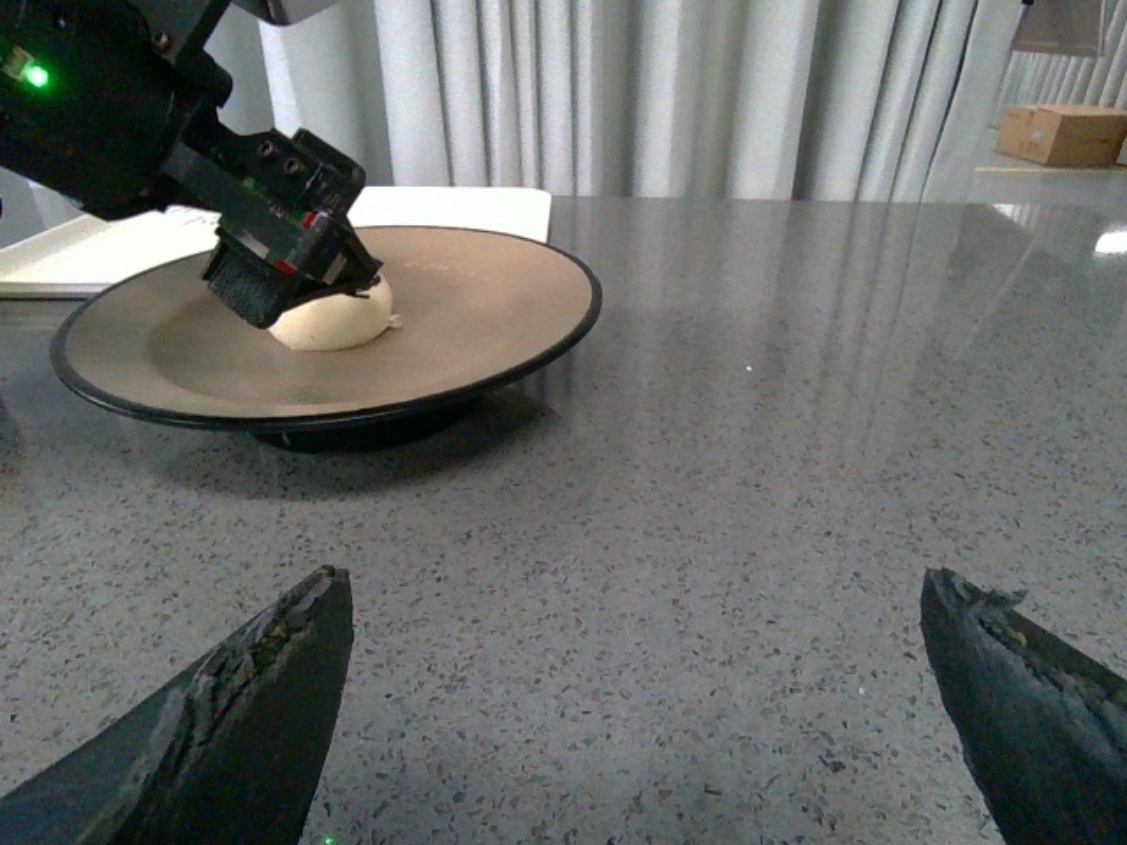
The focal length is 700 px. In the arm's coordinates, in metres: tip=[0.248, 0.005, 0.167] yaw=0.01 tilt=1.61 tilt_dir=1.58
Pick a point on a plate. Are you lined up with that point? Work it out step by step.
Plate: pixel (476, 300)
Going straight down, the gripper lands: below the image
Error right in the image ≈ -0.054 m
Error up in the image ≈ 0.274 m
Image right, in the arm's axes = (cos(yaw), sin(yaw)) = (cos(0.01), sin(0.01)) = (1.000, 0.010)
Image up, in the arm's axes = (-sin(yaw), cos(yaw)) = (-0.010, 1.000)
Move = error right × image right + error up × image up = -0.054 × (1.000, 0.010) + 0.274 × (-0.010, 1.000) = (-0.057, 0.273) m
Goal = tip + move = (0.248, 0.005) + (-0.057, 0.273) = (0.191, 0.278) m
Distance to move = √((-0.057)² + 0.273²) = 0.279 m
Lined up (within 0.02 m)? 0.279 ≥ 0.02, so no
